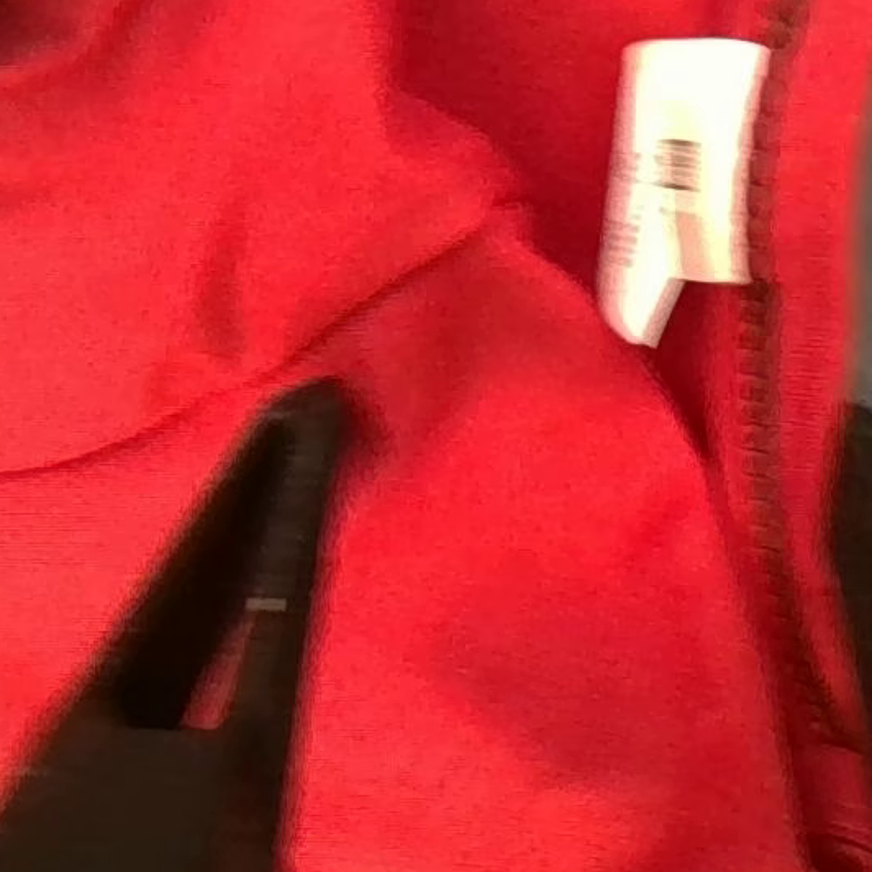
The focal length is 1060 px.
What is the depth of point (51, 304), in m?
0.132
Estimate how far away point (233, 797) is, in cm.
7.3
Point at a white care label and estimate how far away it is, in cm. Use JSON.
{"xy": [694, 79], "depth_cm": 10.9}
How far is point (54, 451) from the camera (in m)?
0.140
